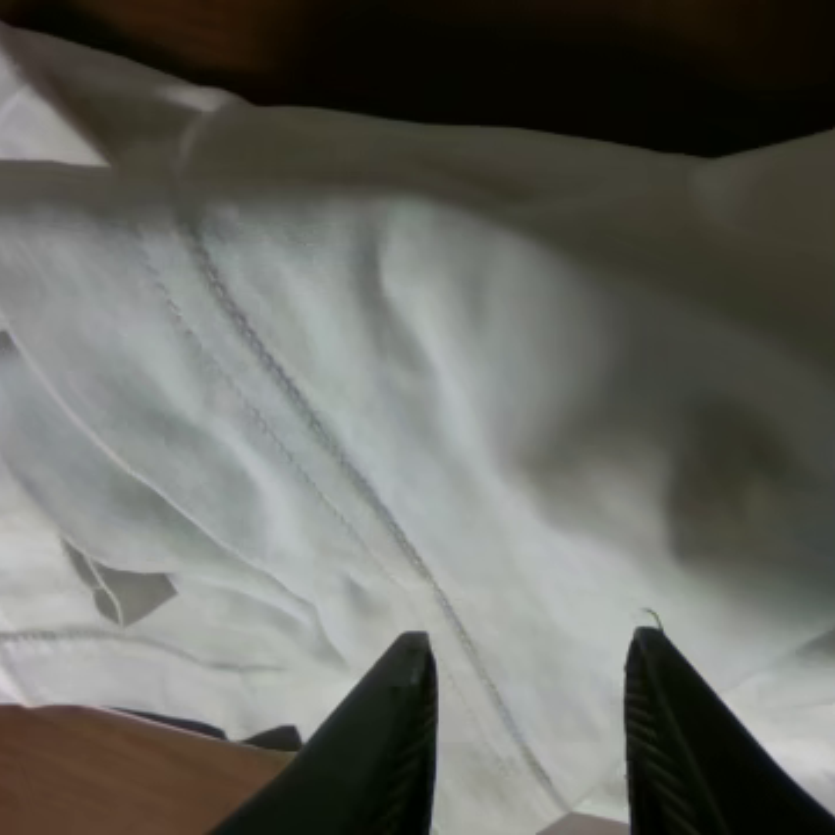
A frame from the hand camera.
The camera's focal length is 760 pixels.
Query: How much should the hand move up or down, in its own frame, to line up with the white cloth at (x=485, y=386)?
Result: 2.4 centimetres up
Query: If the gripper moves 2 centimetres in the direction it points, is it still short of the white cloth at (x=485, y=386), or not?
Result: yes
